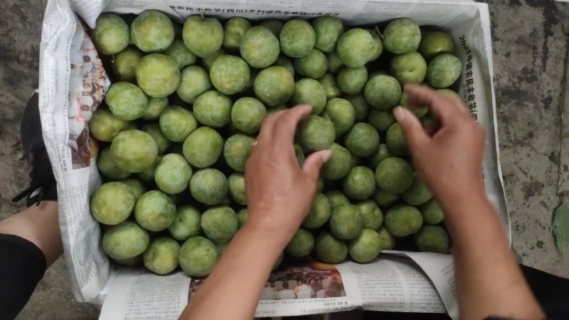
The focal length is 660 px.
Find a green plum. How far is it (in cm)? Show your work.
Location: (134, 150)
Opposite edges: (111, 147), (157, 153)
Size in pixels = sqrt((157 - 111)^2 + (153 - 147)^2) = 46 px
Actual size: about 4.8 cm
Distance from the camera = focal length * actual size / size in pixels = 660 * 4.8 / 46 = 68.9 cm
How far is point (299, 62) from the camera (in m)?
0.732
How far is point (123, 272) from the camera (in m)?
0.724
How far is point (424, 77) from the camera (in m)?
0.751
